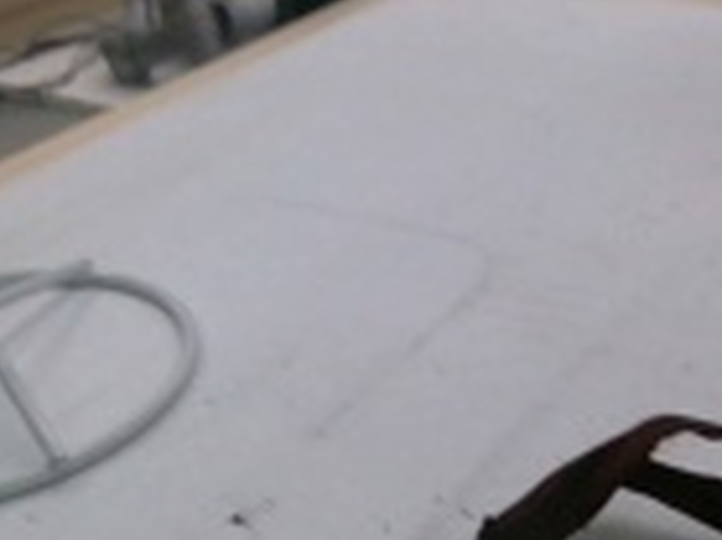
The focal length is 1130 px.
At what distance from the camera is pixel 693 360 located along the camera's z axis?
33.9cm

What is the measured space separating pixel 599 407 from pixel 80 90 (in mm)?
2472

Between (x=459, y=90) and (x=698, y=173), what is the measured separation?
15.1cm

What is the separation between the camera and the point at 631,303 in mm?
371

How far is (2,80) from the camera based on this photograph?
2.791 m

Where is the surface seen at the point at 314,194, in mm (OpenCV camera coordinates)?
(-19, -30, 475)

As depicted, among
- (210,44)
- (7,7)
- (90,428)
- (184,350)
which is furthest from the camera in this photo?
(7,7)

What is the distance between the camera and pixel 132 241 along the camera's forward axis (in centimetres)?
44.9

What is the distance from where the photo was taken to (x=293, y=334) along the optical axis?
373 mm

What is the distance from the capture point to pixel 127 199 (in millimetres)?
484

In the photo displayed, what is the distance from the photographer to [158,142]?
0.543 metres

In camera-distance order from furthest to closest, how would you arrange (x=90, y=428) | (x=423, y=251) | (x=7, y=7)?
1. (x=7, y=7)
2. (x=423, y=251)
3. (x=90, y=428)

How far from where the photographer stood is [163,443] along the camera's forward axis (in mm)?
325

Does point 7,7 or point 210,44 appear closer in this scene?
point 210,44

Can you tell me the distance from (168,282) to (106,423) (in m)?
0.087

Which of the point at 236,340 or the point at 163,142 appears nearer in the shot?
the point at 236,340

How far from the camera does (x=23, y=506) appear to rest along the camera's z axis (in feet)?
1.000

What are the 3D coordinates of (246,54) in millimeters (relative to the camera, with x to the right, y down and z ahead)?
(-69, -129, 698)

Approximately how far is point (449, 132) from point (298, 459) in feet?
0.803

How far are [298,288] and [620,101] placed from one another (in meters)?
0.215

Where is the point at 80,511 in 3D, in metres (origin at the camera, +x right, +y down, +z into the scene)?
(-0.075, 0.065, 0.299)

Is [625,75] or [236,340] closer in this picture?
[236,340]

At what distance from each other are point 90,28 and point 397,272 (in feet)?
9.487
